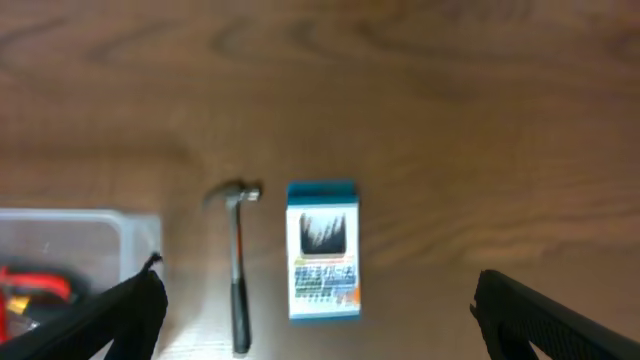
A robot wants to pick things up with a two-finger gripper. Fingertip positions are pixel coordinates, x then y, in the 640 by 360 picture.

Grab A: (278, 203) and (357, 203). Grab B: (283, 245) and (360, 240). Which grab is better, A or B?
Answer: B

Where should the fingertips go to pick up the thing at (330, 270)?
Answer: [[281, 255], [362, 254]]

